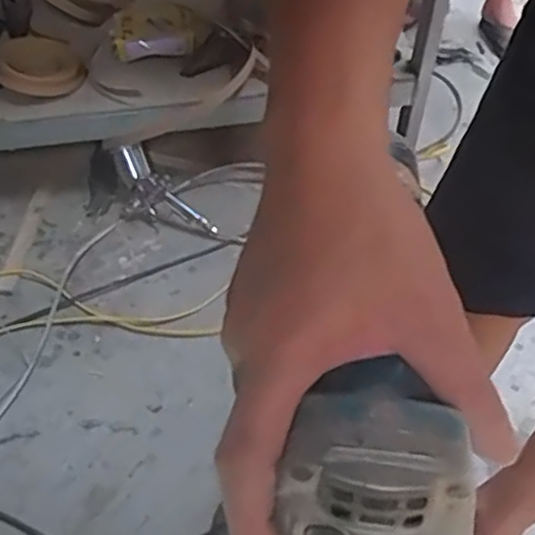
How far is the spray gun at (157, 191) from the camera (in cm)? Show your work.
Endpoints: (132, 144), (215, 235)
Actual span ≈ 26.5 cm
Apparent span = sqrt((215 - 132)^2 + (235 - 144)^2) = 123 px
Focal length ≈ 680 px
Distance from the camera = focal length * actual span / apparent span = 680 * 26.5 / 123 = 146.5 cm
